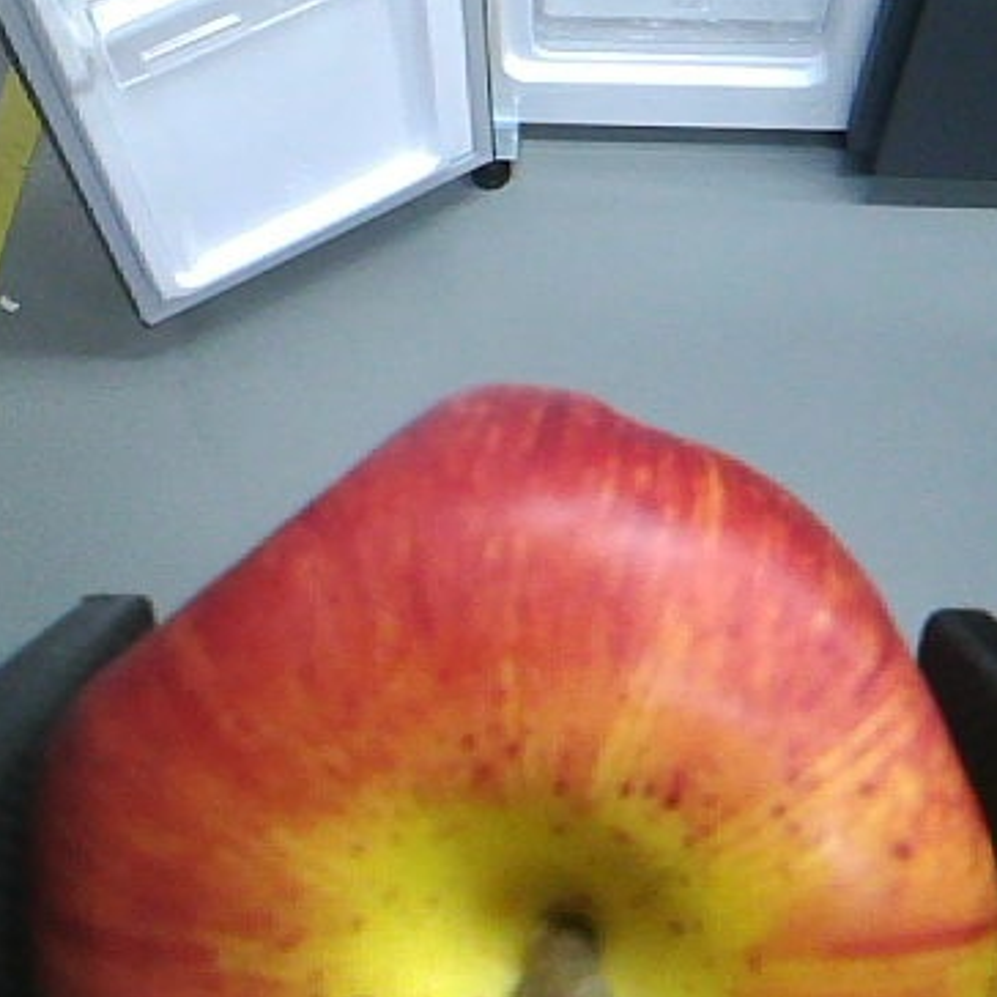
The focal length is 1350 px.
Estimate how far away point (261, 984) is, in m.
0.083
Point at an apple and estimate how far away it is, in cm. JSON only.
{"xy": [519, 762], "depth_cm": 8.8}
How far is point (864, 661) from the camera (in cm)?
9.4
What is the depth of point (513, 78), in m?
1.340
